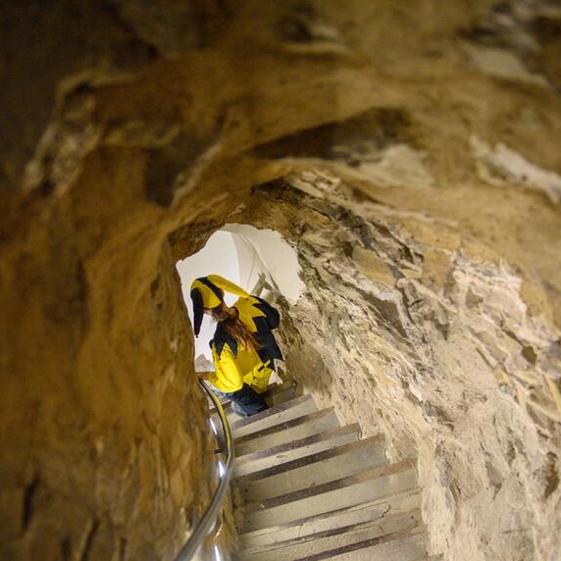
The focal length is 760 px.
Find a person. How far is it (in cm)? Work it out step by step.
Location: (237, 341)
Opposite edges: (218, 275), (258, 412)
Span in pixels = √((258 − 218)² + (412 − 275)²) = 143 px
Physical span ≈ 92.2 cm
Distance = focal length × physical span / span in pixels = 760 × 92.2 / 143 = 490.0 cm
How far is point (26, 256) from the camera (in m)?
1.989
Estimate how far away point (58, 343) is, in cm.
211.1
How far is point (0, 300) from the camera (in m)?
1.933
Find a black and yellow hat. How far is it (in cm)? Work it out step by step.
Location: (211, 294)
Opposite edges: (193, 309), (229, 280)
Span in pixels = √((229 − 193)² + (309 − 280)²) = 46 px
Physical span ≈ 27.6 cm
Distance = focal length × physical span / span in pixels = 760 × 27.6 / 46 = 456.0 cm
